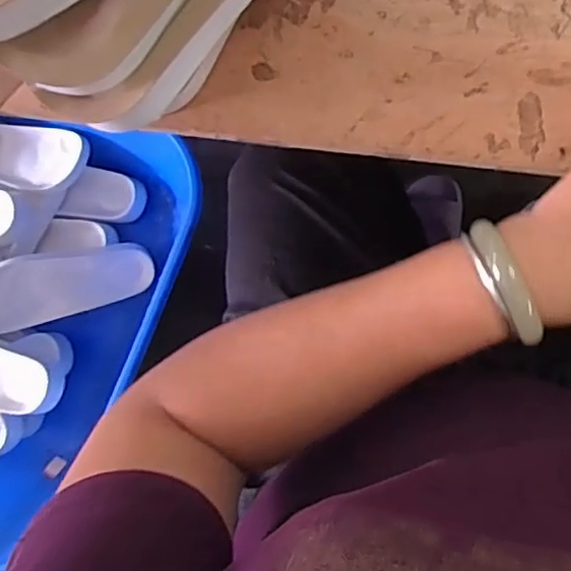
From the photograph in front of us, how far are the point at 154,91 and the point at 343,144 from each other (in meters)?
0.12

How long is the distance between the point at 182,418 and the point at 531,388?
0.24 m

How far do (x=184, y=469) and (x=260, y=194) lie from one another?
1.102ft

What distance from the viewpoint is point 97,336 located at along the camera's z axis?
37.18 inches

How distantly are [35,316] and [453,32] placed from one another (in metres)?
0.76

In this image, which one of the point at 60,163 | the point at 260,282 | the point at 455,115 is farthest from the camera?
the point at 60,163

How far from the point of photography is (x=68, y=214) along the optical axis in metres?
0.94

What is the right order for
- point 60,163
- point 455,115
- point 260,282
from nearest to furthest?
point 455,115
point 260,282
point 60,163

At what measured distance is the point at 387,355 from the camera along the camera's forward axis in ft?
1.03

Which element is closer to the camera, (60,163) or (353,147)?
(353,147)

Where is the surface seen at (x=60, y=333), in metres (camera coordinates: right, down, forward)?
(-0.315, 0.062, 0.938)

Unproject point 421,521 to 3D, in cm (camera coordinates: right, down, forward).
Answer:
(5.3, 8.8, 23.3)

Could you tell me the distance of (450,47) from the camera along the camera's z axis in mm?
365

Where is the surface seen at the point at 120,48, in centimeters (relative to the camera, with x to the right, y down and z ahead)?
(-7.9, -11.9, 30.2)

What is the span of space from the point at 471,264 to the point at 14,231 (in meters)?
0.79

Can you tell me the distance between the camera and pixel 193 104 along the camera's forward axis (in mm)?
395

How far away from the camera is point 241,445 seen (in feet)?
1.08

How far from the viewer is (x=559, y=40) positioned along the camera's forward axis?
0.35 metres

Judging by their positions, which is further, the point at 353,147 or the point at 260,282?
the point at 260,282

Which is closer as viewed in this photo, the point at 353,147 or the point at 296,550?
the point at 296,550

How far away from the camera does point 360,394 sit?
32.2cm

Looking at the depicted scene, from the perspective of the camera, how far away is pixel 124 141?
905mm

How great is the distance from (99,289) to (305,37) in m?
0.64
